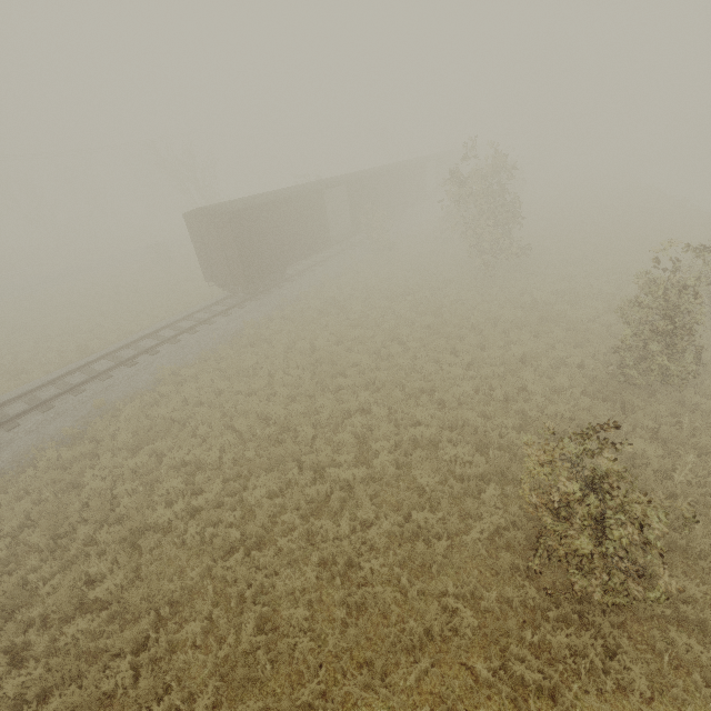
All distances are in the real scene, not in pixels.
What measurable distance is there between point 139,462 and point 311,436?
4770mm

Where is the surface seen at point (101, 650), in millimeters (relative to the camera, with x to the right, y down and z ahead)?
(-4619, 5367, 6469)

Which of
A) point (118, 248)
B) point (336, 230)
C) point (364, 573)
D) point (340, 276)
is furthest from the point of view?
point (118, 248)

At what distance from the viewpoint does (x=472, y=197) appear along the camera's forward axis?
18656 millimetres

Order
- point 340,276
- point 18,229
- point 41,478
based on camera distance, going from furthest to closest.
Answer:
point 18,229, point 340,276, point 41,478

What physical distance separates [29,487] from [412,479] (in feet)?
35.7

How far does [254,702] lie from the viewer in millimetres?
5621

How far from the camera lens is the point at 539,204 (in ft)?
114

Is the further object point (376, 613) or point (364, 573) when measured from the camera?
point (364, 573)

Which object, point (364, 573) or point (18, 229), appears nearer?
point (364, 573)

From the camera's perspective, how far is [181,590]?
7047 mm

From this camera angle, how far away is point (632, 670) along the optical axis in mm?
5281

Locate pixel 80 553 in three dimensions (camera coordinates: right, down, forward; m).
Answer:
(-6.30, 4.54, 8.14)

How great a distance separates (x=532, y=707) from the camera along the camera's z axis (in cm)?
498

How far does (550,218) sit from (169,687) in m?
34.9

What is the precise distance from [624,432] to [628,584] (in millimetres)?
5165

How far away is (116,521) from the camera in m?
8.79

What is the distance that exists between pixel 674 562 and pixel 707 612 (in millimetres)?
1008

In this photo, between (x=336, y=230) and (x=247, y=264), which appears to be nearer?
(x=247, y=264)

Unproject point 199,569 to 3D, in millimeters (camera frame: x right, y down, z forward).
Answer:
(-3235, 4432, 7367)

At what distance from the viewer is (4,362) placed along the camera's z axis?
17141 mm

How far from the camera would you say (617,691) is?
524 cm
